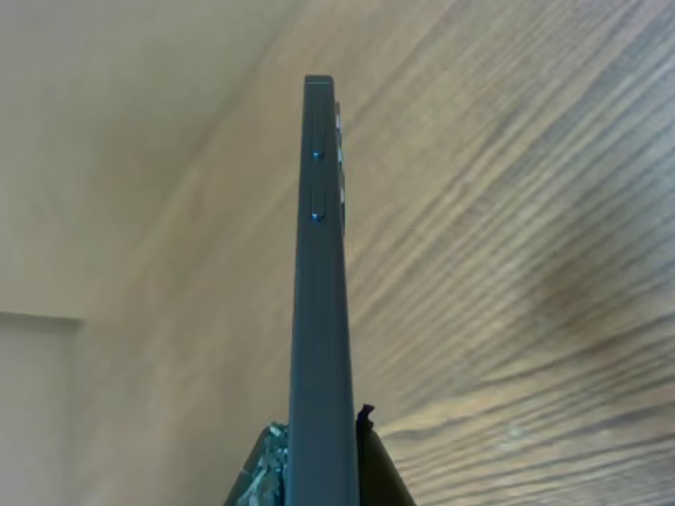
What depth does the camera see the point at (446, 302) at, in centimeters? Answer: About 30.0 cm.
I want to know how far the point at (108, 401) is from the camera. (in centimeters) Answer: About 74.5 cm.
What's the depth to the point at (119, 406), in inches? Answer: About 27.7 in.
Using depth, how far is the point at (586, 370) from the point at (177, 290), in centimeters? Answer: About 47.6 cm.
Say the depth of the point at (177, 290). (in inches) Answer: About 24.0 in.
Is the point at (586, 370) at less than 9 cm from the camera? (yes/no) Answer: No.
